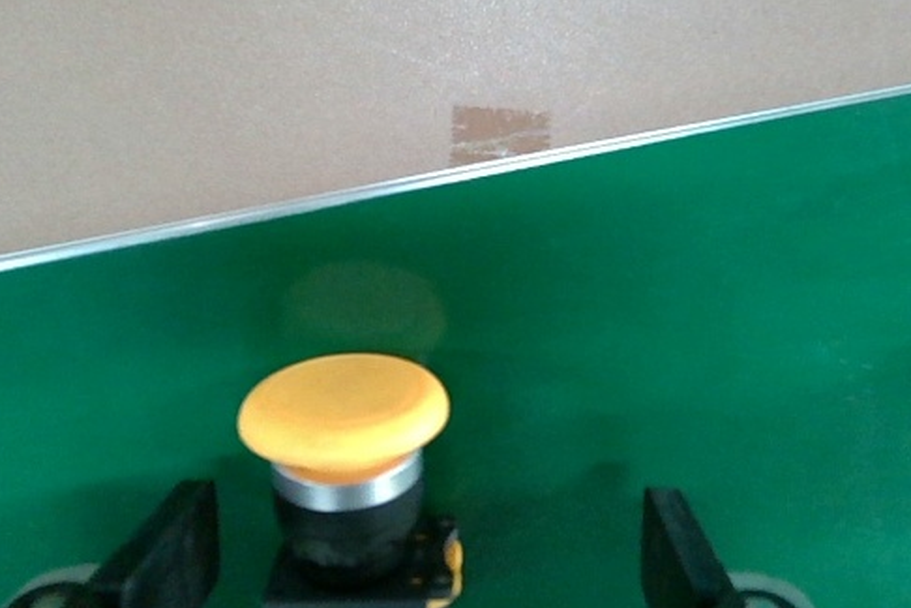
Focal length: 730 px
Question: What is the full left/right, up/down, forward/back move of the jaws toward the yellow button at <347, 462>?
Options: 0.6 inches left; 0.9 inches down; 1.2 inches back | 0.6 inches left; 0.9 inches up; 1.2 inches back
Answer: 0.6 inches left; 0.9 inches up; 1.2 inches back

